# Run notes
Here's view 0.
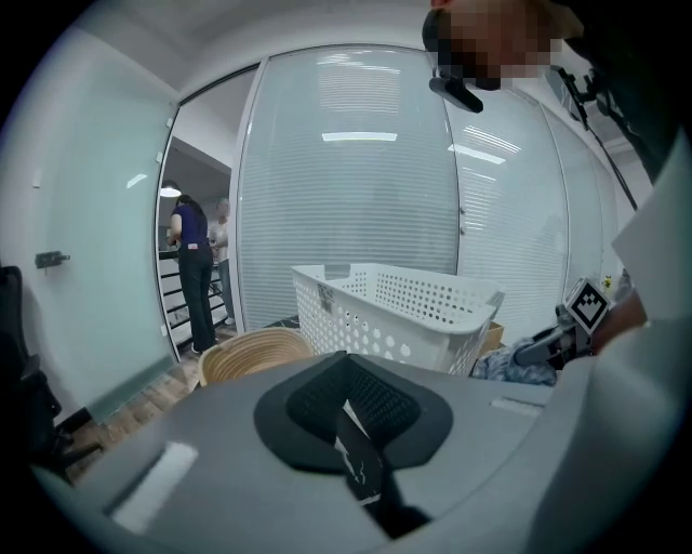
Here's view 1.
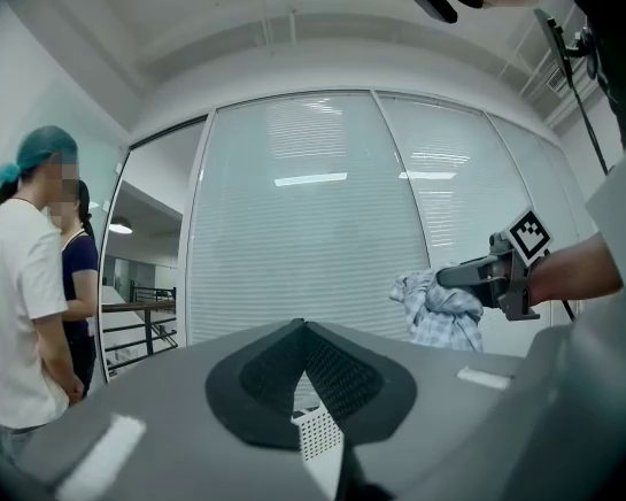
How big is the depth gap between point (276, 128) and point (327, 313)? About 6.5 inches.
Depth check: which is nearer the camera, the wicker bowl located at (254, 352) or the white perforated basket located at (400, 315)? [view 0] The white perforated basket sits closer.
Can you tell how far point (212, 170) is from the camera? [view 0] Roughly 69.8 inches from the viewpoint.
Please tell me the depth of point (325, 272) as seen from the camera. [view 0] Maybe 29.5 inches.
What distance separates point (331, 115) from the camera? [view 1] Somewhere near 33.8 inches.
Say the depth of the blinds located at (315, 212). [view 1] Maybe 29.7 inches.
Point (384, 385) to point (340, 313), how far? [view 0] It's about 4.9 inches.
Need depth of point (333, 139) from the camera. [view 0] 25.6 inches or so.
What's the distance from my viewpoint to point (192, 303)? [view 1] That's 27.0 inches.
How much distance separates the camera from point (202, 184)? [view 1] I'd estimate 31.1 inches.
